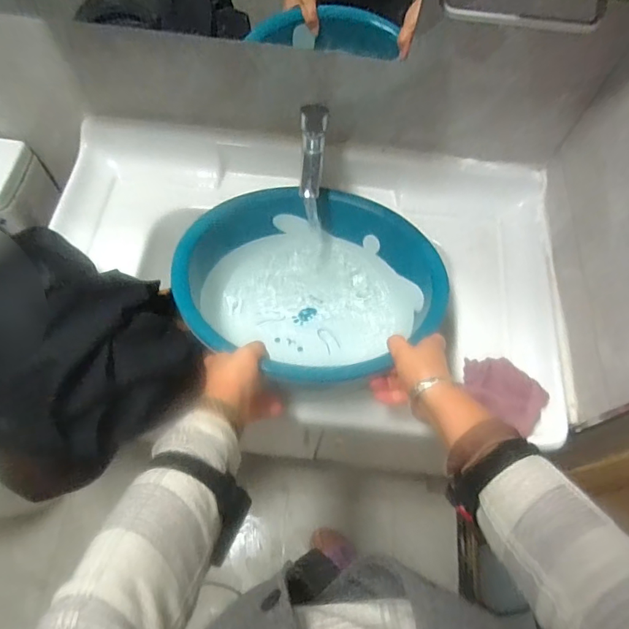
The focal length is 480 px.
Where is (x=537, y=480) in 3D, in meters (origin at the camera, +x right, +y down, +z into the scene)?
(0.180, 0.134, 0.389)

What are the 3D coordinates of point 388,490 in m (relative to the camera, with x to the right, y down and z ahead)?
(0.203, 0.484, 1.324)

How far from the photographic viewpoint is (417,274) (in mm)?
731

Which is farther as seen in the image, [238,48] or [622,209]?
[238,48]

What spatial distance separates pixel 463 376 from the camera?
709 millimetres

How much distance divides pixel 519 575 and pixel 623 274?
1.324 feet

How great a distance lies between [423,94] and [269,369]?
0.53 metres

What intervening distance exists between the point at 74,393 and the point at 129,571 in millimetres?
280

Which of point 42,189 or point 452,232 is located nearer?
point 452,232

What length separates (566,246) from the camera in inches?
29.07

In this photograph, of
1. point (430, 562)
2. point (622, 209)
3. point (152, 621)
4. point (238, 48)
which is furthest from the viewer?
point (430, 562)

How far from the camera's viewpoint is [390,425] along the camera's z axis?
2.166 feet

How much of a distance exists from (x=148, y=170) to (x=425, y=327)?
1.803ft

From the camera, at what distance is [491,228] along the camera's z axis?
822 mm

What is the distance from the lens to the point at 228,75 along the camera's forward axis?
0.71 metres

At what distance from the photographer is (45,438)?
544 millimetres

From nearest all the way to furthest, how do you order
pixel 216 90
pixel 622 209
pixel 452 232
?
pixel 622 209 → pixel 216 90 → pixel 452 232

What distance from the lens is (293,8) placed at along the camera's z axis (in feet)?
2.75

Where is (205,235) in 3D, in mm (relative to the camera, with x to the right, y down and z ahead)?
(-155, -113, 684)

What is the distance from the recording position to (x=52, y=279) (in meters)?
0.60

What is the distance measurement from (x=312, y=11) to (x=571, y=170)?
51.2cm

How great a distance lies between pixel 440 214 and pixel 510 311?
0.679 feet

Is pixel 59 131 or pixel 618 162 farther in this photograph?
pixel 59 131
